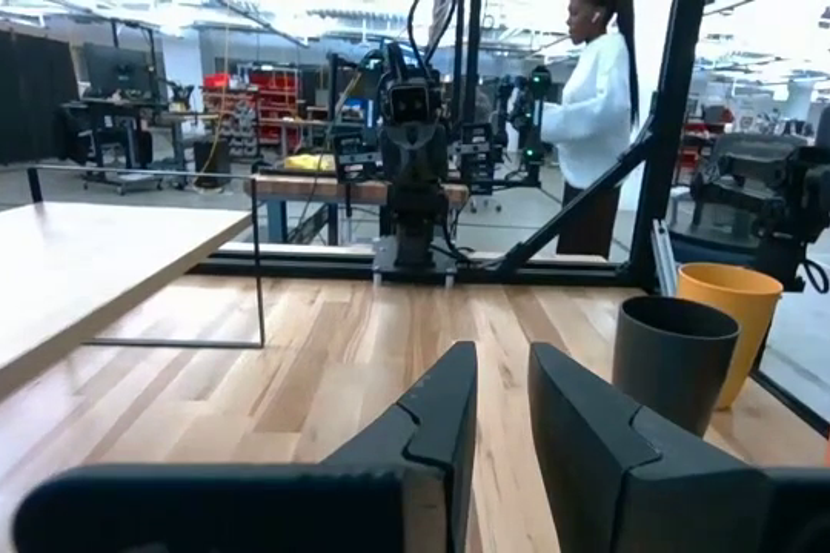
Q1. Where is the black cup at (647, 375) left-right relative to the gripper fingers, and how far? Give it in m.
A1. Probably 0.109 m to the right.

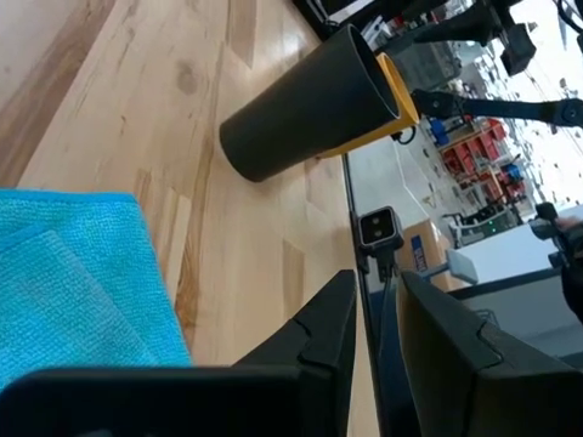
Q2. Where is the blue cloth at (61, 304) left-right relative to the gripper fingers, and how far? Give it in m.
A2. Probably 0.125 m to the left.

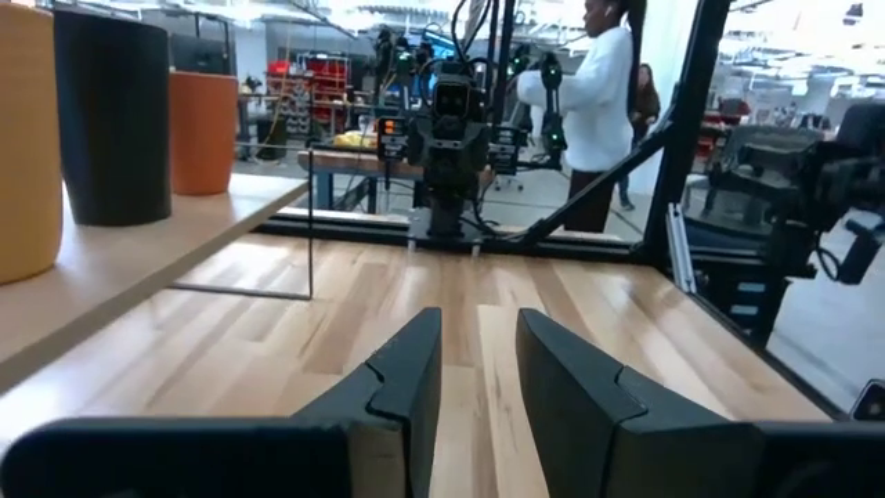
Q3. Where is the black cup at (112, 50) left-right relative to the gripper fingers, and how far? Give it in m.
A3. Probably 0.212 m to the left.

